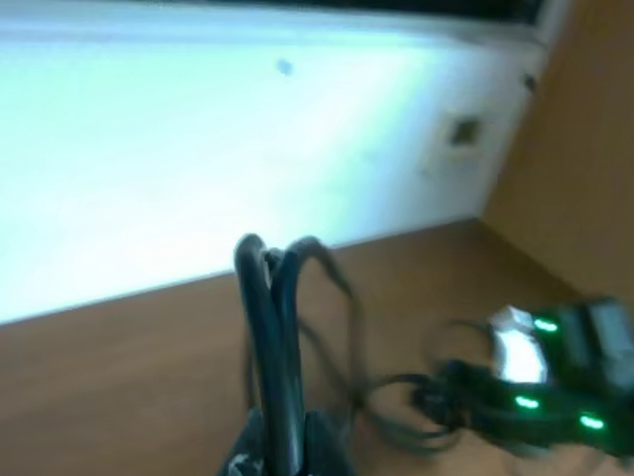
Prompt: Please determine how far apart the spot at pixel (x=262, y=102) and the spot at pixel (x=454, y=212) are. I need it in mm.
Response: 586

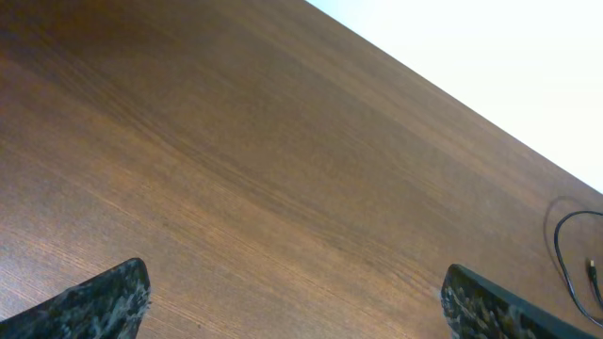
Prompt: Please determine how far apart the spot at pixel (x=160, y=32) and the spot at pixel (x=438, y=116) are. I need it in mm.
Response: 537

